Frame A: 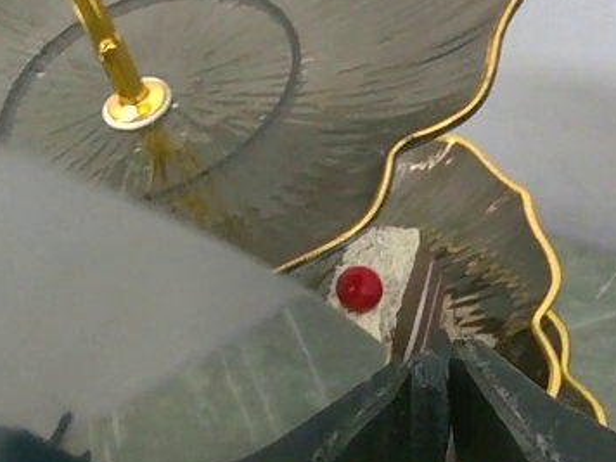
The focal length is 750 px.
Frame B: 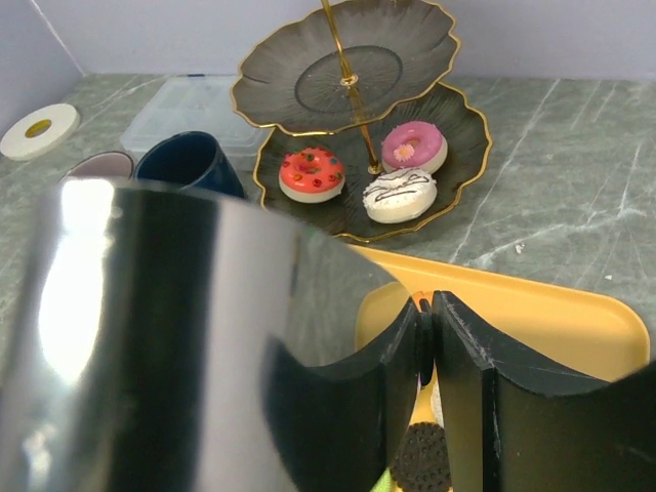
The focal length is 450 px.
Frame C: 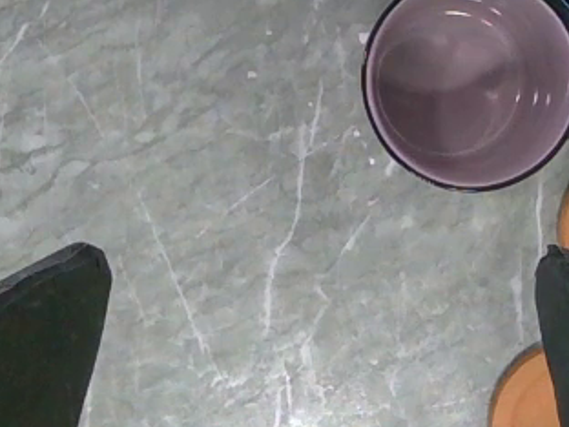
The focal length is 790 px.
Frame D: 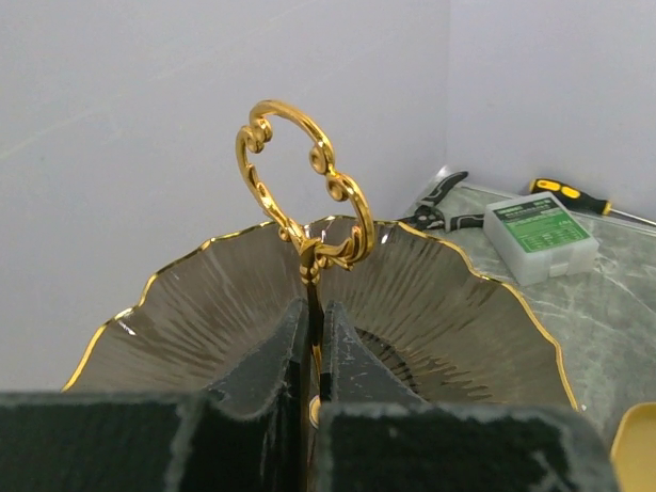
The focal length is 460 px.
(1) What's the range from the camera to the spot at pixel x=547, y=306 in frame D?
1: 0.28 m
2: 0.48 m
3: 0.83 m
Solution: 2
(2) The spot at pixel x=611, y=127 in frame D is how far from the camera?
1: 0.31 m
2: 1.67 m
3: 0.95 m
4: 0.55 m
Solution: 4
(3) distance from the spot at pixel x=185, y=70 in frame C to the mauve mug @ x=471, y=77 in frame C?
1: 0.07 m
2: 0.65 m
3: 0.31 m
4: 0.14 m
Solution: 4
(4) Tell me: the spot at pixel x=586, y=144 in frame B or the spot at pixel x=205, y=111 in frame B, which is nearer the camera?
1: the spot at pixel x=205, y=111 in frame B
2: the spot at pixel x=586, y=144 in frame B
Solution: 2
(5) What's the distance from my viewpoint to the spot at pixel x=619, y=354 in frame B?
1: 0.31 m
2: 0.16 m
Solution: 1
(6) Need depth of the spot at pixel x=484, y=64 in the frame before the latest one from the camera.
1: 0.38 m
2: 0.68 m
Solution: 1
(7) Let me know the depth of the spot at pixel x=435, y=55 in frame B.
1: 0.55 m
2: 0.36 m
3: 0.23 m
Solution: 2
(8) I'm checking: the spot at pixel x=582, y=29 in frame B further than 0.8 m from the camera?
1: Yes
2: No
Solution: 2
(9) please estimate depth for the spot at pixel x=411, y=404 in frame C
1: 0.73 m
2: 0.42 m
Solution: 2
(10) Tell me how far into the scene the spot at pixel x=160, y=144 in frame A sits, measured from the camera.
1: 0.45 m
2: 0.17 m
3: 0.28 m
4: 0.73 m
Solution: 2
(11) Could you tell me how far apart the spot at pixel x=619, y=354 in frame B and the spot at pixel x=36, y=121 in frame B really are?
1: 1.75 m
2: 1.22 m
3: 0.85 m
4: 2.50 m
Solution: 3
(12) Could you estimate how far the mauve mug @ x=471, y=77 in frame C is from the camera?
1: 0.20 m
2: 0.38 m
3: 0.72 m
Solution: 2
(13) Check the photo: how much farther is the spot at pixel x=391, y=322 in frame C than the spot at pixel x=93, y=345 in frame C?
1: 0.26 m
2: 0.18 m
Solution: 1
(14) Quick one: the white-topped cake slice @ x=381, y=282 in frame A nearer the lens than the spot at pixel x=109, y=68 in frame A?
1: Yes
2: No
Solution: 2
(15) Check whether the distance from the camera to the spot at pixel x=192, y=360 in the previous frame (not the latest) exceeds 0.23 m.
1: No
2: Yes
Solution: 2
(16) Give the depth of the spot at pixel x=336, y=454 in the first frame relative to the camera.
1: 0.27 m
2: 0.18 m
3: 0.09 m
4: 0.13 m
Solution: 3
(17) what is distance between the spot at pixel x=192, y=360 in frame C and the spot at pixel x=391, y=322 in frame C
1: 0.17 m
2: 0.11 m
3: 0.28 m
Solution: 2
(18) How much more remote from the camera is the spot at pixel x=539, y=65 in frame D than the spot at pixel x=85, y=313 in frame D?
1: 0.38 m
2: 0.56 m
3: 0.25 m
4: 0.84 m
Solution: 3
